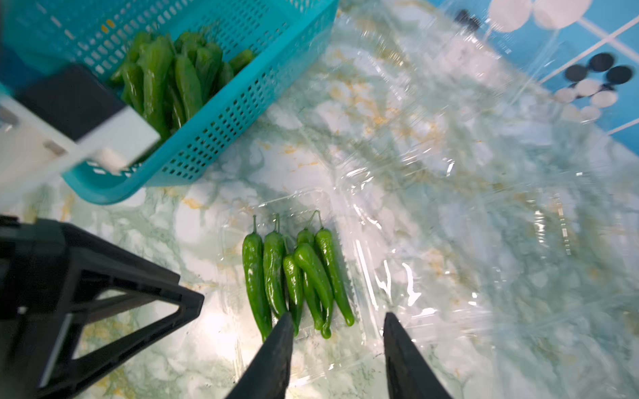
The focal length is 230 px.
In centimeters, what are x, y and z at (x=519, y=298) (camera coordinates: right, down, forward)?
(25.3, 11.8, 27.8)

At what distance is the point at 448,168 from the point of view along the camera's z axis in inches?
12.41

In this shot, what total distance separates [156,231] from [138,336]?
19.3 cm

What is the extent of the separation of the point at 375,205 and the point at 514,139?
0.23 meters

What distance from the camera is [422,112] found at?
0.34m

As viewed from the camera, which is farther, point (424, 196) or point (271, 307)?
point (424, 196)

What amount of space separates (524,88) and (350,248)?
36.5 centimetres

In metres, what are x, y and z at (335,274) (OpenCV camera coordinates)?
(0.021, 0.083, 0.271)

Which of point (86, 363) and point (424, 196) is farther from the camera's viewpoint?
point (424, 196)

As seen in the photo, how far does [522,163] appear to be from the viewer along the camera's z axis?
1.038ft

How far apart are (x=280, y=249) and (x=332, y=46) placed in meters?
0.31

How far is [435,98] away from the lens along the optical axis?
340mm

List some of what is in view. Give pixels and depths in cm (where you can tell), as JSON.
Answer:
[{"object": "peppers", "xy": [297, 275], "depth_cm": 26.4}, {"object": "opened clear container", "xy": [311, 203]}, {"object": "teal perforated basket", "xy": [239, 103], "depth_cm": 25.4}]

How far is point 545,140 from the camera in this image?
32.5 cm

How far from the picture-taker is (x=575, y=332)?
270 millimetres

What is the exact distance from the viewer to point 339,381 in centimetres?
26.1

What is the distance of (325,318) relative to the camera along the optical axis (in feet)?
0.86

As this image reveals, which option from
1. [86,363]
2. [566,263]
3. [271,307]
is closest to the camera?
[86,363]
